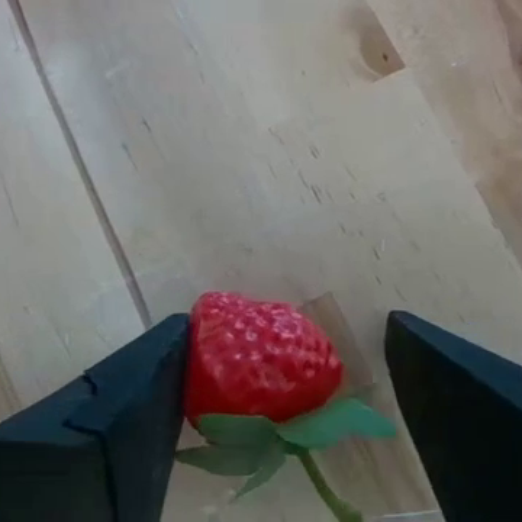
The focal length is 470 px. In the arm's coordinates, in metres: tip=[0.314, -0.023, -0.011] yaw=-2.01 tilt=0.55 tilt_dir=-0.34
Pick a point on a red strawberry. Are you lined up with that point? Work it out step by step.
Red strawberry: pixel (257, 355)
Spot straight below the gripper: (299, 339)
Gap right in the image ≈ -0.008 m
Gap up in the image ≈ -0.004 m
Image right, in the arm's axes = (cos(yaw), sin(yaw)) = (cos(-2.01), sin(-2.01)) = (-0.425, -0.905)
Image up, in the arm's axes = (-sin(yaw), cos(yaw)) = (0.905, -0.425)
Move = gap right × image right + gap up × image up = -0.008 × (-0.425, -0.905) + (-0.004) × (0.905, -0.425) = (0.000, 0.009) m
Goal = tip + move = (0.314, -0.023) + (0.000, 0.009) = (0.314, -0.014) m
Distance to move = √(0.000² + 0.009²) = 0.009 m
Lined up (within 0.02 m)? 0.009 < 0.02, so yes
